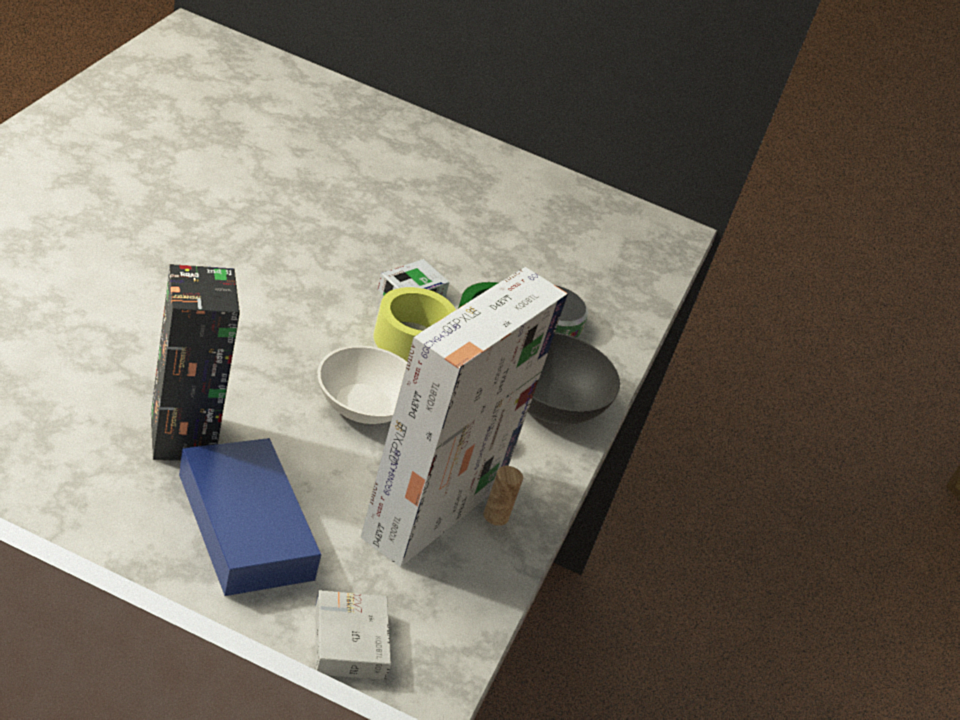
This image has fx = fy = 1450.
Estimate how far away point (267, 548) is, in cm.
146.0
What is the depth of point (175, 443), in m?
1.563
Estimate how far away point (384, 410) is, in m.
1.719
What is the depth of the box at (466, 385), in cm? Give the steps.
Real size: about 31.7 cm
Edges: (406, 561), (503, 280)
Size in pixels = sqrt((503 - 406)^2 + (561 - 280)^2) = 297 px
Distance from the camera = focal length * real size / size in pixels = 1450 * 31.7 / 297 = 154.8 cm
